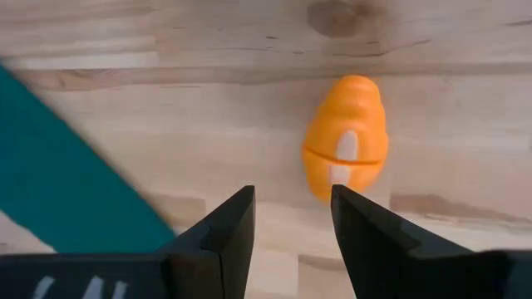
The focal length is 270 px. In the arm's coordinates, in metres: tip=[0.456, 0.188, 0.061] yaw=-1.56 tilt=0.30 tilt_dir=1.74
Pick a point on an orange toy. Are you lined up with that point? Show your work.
Orange toy: pixel (346, 140)
Spot straight below the gripper: (311, 162)
Error right in the picture: about 0.016 m
Error up in the picture: about 0.015 m
Picture right, in the arm's axes = (cos(yaw), sin(yaw)) = (cos(-1.56), sin(-1.56)) = (0.011, -1.000)
Picture up, in the arm's axes = (-sin(yaw), cos(yaw)) = (1.000, 0.011)
Move = error right * picture right + error up * picture up = 0.016 * (0.011, -1.000) + 0.015 * (1.000, 0.011) = (0.015, -0.016) m
Goal = tip + move = (0.456, 0.188) + (0.015, -0.016) = (0.471, 0.172) m
Length of the move = sqrt(0.015^2 + (-0.016)^2) = 0.022 m
Lined up (within 0.02 m)? 0.022 >= 0.02, so no
